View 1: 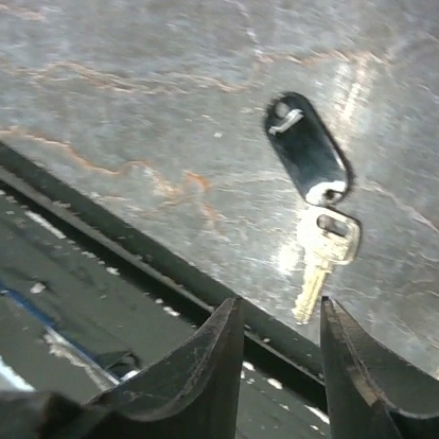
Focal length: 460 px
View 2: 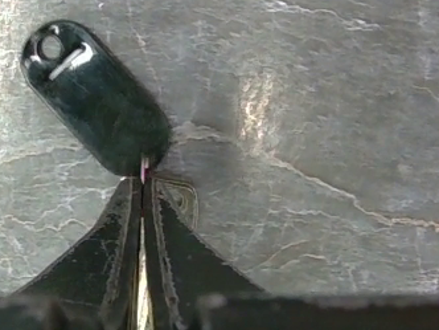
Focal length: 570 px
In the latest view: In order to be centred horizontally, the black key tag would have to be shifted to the right.
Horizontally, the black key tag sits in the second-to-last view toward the right.
